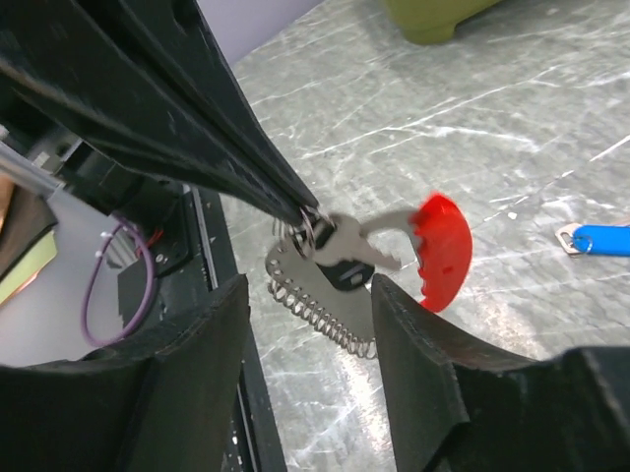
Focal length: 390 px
Query: What is the remaining forward travel for the fingers to reach the silver key @ (346, 245) in inches? Digits only.
Result: 0.7
Query: Compute the lateral displacement of the silver key @ (346, 245) from the center of the fingertips. Measure in inches. Digits only. Positive means left.
Result: -0.6
